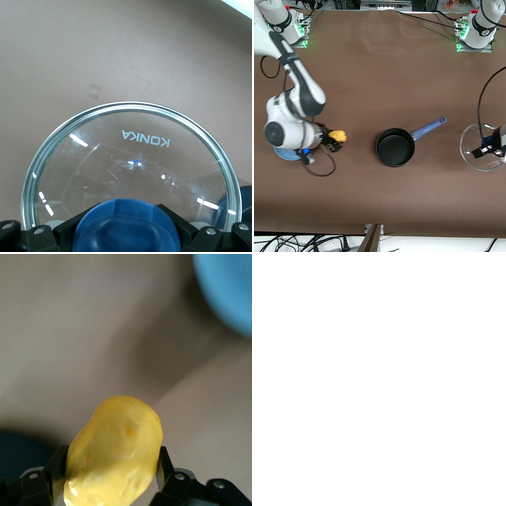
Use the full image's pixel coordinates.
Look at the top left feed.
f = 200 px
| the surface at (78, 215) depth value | 12 cm. |
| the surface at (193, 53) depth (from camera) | 40 cm. |
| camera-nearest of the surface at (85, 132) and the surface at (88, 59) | The surface at (85, 132). |
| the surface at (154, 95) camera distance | 42 cm. |
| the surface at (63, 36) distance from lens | 42 cm. |
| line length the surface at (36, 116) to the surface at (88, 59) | 17 cm. |
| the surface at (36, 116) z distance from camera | 45 cm. |
